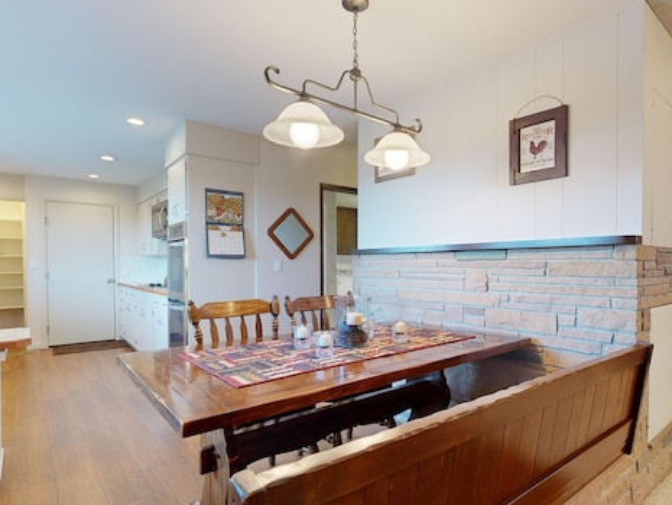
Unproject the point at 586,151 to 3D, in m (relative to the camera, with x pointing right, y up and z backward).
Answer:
(1.28, 0.51, -2.08)

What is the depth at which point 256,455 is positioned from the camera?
160cm

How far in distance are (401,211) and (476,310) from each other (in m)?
0.94

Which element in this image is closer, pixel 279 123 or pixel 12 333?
pixel 279 123

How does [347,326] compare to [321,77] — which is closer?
[347,326]

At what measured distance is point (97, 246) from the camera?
233 inches

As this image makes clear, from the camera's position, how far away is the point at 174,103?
3.12 metres

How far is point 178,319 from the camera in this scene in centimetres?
366

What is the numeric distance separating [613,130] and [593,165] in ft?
0.57

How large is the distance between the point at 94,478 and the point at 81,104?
266 cm

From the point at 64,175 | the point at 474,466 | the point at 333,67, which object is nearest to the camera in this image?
the point at 474,466

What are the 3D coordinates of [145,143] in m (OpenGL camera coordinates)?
(-1.95, 1.10, -4.15)

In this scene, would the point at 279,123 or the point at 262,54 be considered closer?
the point at 279,123

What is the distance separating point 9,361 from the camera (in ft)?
15.1

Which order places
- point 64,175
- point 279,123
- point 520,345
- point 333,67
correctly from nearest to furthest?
point 279,123
point 520,345
point 333,67
point 64,175

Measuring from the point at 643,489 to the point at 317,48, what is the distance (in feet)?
9.39

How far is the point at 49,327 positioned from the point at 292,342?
17.0 ft

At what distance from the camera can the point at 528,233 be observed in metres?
2.27

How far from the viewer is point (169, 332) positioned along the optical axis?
3.88 meters

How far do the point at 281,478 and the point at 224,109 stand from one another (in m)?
3.10

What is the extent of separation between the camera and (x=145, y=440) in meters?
2.52

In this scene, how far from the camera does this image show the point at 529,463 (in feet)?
3.84

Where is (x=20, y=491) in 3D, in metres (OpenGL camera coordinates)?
(-1.57, -1.19, -1.93)
